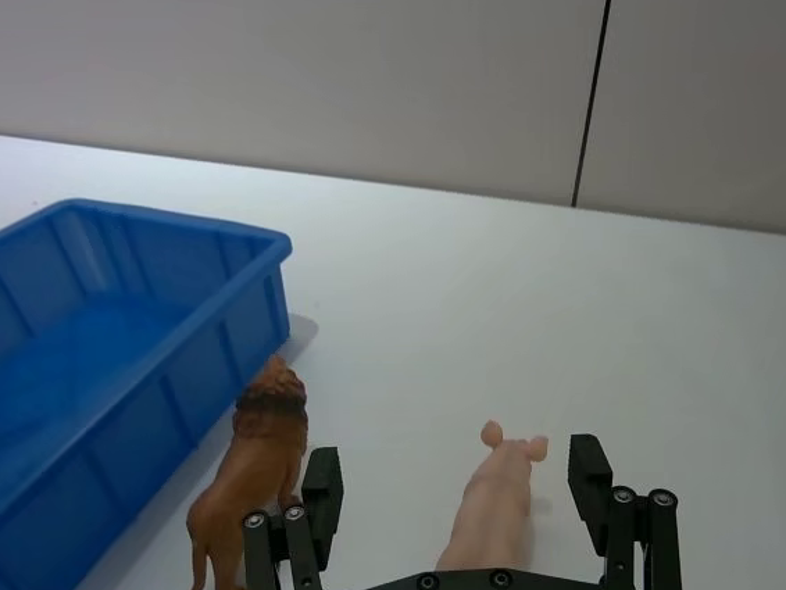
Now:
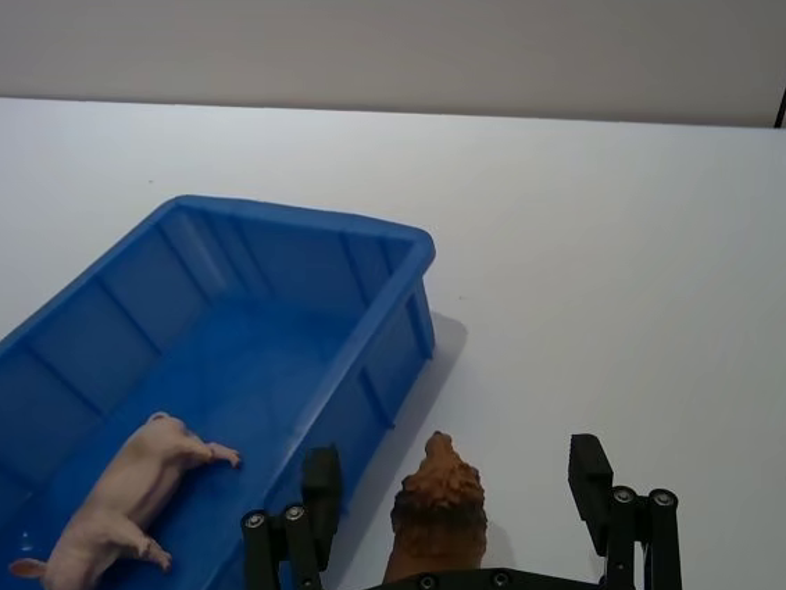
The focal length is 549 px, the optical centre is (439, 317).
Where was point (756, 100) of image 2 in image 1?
[557, 182]
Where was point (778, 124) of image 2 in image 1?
[573, 202]
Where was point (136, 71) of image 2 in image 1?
[33, 110]
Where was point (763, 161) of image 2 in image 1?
[559, 224]
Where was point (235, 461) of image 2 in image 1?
hidden
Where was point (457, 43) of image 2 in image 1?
[334, 117]
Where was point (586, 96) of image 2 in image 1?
[436, 169]
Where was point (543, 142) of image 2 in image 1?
[399, 200]
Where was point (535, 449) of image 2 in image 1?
[361, 405]
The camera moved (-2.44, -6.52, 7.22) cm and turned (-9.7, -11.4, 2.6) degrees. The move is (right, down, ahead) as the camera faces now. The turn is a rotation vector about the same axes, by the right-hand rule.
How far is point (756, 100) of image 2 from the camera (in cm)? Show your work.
Match in image 1: (557, 182)
Lens distortion: small
Corrected for the turn = (557, 182) rotated by (9.7, 11.4, -2.6) degrees = (680, 56)
Shift in x = 680 − 756 = -76 px
Pixels from centre = 680 − 439 = 241 px
Depth = (focal length × move right − pixels from centre × move ahead) ÷ shift = (549 × (-2.44) − 241 × 7.22) ÷ (-76) = (-1339.56 − 1740.02) ÷ (-76) = -3079.58 ÷ (-76) = 40.5 cm
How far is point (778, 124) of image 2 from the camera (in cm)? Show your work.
Match in image 1: (573, 202)
Lens distortion: small
Corrected for the turn = (573, 202) rotated by (9.7, 11.4, -2.6) degrees = (699, 78)
Shift in x = 699 − 778 = -79 px
Pixels from centre = 699 − 439 = 260 px
Depth = (focal length × move right − pixels from centre × move ahead) ÷ shift = (549 × (-2.44) − 260 × 7.22) ÷ (-79) = (-1339.56 − 1877.2) ÷ (-79) = -3216.76 ÷ (-79) = 40.7 cm
